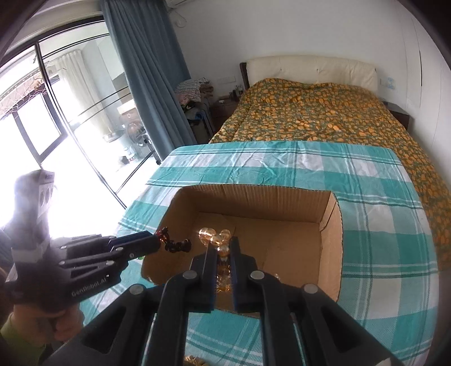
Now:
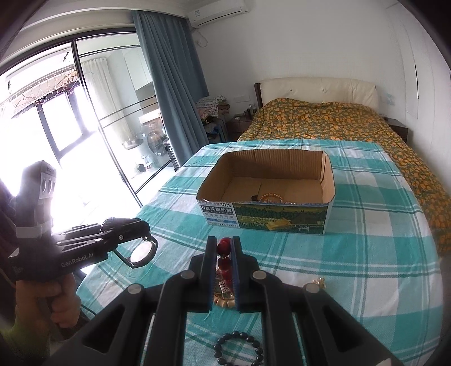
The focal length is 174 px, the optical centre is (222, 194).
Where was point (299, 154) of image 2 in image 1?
[293, 194]
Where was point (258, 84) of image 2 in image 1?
[244, 64]
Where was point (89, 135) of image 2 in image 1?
[67, 135]
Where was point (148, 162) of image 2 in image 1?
[131, 153]
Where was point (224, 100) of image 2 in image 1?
[206, 83]
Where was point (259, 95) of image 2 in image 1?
[245, 76]
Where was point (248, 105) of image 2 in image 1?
[234, 86]
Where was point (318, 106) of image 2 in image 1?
[311, 87]
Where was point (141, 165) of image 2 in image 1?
[124, 157]
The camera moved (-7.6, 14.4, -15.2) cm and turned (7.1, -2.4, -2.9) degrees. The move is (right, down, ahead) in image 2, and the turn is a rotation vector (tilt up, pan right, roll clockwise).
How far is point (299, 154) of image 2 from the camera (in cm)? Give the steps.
Match in image 1: (293, 194)
Lens distortion: too large to triangulate
Depth by eye ≈ 41.5 cm
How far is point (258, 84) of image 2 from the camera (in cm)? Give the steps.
Match in image 1: (244, 64)
Lens distortion: too large to triangulate
Depth by eye ≈ 200.6 cm
